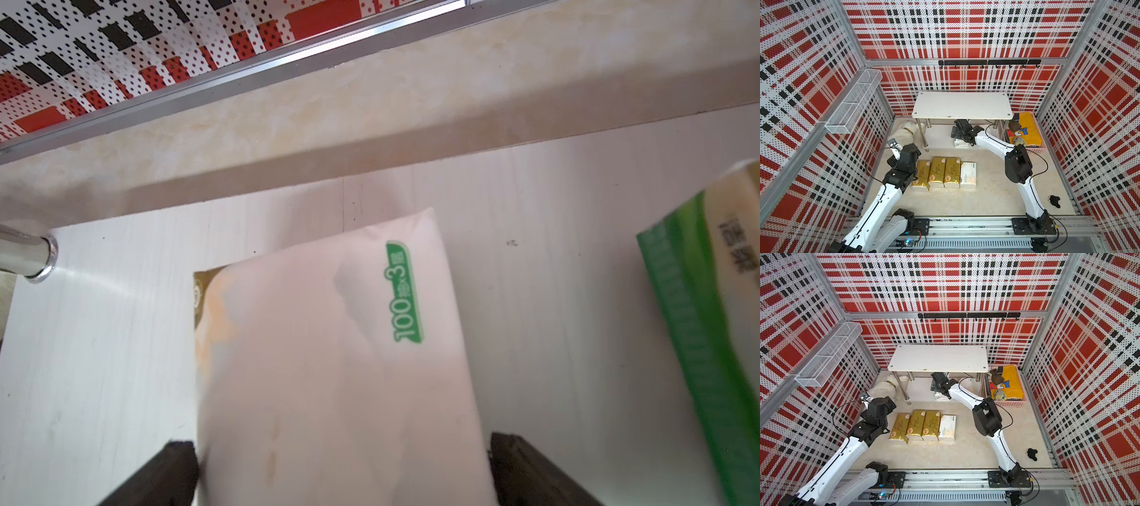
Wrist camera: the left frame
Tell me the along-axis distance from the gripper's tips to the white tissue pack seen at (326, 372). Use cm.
0.5 cm.
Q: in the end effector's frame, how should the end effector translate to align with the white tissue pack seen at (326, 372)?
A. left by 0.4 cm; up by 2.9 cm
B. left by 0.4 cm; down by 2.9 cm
A. left by 0.4 cm; up by 2.9 cm
